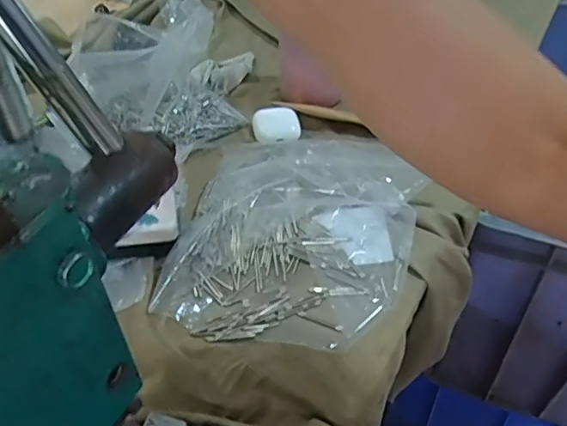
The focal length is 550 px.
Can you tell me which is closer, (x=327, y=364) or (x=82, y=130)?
(x=82, y=130)

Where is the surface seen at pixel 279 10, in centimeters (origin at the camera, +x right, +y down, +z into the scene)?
(-0.2, -8.1, 22.0)

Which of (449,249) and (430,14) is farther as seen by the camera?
(449,249)

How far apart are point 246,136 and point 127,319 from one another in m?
0.25

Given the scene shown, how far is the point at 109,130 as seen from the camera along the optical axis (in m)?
0.20

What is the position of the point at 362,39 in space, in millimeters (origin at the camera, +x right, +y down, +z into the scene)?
(32, -71, 222)

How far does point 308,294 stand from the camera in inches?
17.34

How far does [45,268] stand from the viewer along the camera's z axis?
135mm

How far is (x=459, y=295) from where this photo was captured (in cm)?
48.6

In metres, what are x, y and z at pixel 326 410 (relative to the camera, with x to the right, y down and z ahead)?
(0.029, 0.130, 0.360)

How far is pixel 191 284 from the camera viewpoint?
0.44 metres

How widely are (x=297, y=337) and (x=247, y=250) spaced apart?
0.311 ft

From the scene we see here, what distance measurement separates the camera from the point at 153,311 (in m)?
0.42

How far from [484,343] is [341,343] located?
38.6 centimetres

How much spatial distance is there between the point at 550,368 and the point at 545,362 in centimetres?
1.0

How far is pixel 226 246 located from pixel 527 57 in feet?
0.95

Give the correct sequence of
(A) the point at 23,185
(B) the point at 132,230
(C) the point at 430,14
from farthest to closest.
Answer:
(B) the point at 132,230 > (C) the point at 430,14 > (A) the point at 23,185

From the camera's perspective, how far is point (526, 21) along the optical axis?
1008 millimetres

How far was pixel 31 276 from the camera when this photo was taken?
13.3 cm

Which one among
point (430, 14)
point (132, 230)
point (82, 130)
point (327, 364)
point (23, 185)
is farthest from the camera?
point (132, 230)

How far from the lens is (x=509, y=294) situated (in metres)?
0.63

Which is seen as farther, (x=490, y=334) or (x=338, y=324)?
(x=490, y=334)

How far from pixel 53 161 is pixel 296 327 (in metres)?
0.29
